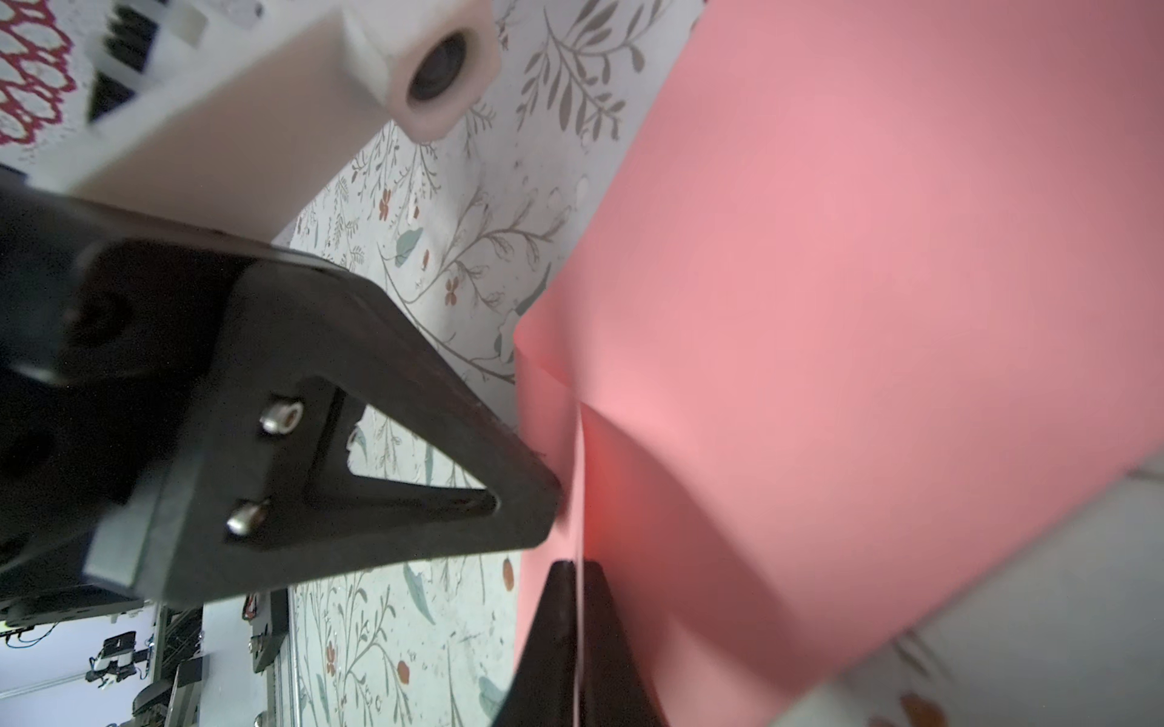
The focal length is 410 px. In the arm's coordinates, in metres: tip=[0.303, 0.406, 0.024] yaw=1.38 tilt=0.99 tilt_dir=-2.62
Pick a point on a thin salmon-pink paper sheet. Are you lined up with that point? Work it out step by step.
Thin salmon-pink paper sheet: pixel (842, 334)
Where the gripper would land, going straight down: (590, 580)
Gap right in the picture ≈ 0.059 m
Gap up in the picture ≈ 0.045 m
Picture right, in the arm's axes = (cos(yaw), sin(yaw)) = (cos(1.38), sin(1.38)) = (0.190, 0.982)
Picture up, in the arm's axes = (-sin(yaw), cos(yaw)) = (-0.982, 0.190)
Move = gap right × picture right + gap up × picture up = 0.059 × (0.190, 0.982) + 0.045 × (-0.982, 0.190) = (-0.033, 0.066) m
Goal = tip + move = (0.303, 0.406) + (-0.033, 0.066) = (0.270, 0.472) m
Distance to move = √((-0.033)² + 0.066²) = 0.074 m
Lined up (within 0.02 m)? 0.074 ≥ 0.02, so no
